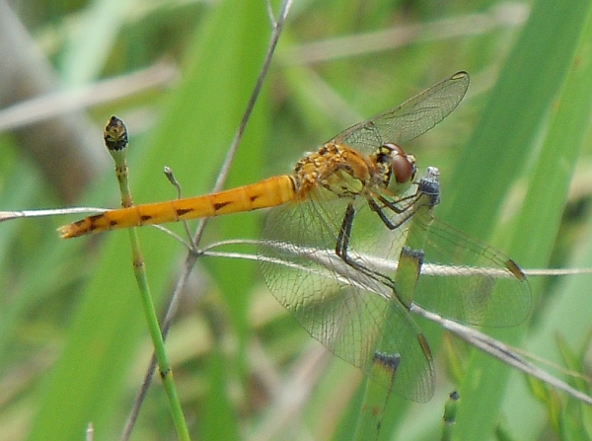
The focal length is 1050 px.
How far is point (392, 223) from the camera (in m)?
0.101
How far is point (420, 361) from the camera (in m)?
0.090
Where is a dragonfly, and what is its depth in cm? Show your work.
Pixel: (362, 245)
Opposite edges: (66, 225), (528, 300)
Span in pixels = √((528 - 66)² + (300 - 225)²) = 468 px
True span ≈ 4.5 cm
Depth = focal length × true span / span in pixels = 1050 × 4.5 / 468 = 10.1 cm
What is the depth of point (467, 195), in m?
0.093
